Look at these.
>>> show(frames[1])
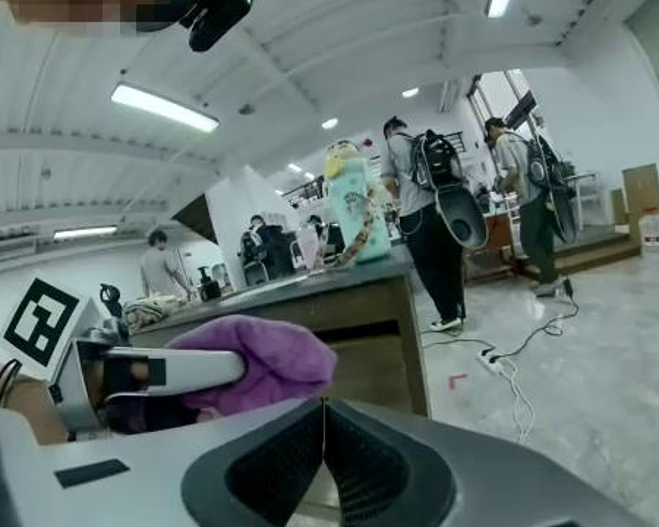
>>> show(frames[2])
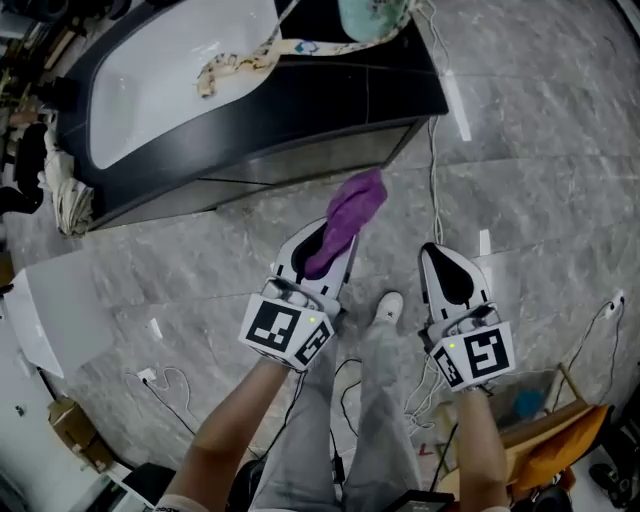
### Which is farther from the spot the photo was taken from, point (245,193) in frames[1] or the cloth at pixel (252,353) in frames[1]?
point (245,193) in frames[1]

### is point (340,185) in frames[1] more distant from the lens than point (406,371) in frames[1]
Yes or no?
Yes.

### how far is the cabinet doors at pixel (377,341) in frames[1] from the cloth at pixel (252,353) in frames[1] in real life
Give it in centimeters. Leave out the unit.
15.7

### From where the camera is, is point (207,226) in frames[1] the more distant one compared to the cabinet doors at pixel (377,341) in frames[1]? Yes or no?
Yes.

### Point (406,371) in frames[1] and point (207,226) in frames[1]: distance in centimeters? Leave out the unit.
520.3

